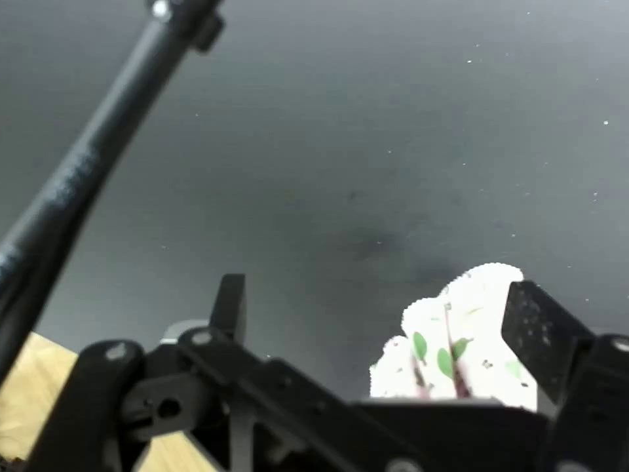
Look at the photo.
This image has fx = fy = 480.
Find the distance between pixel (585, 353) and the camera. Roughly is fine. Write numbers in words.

one hundred twenty-four millimetres

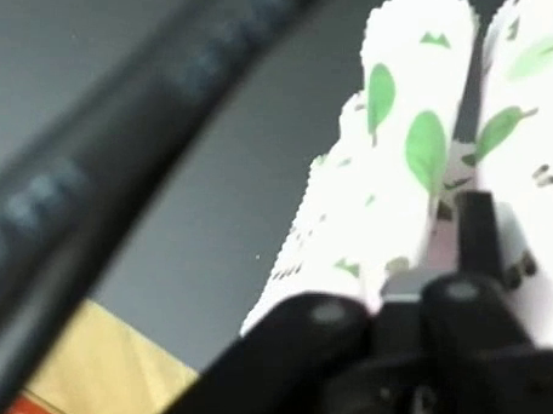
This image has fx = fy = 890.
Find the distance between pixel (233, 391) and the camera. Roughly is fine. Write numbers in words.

one hundred five millimetres

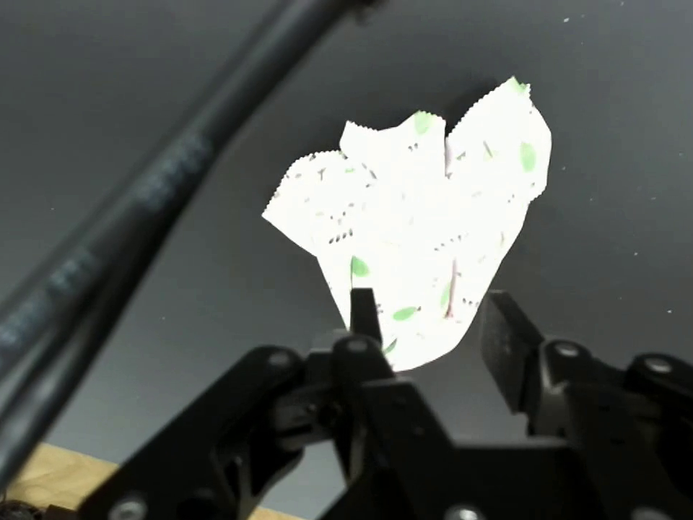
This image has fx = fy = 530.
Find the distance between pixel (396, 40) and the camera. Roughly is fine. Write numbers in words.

three hundred five millimetres

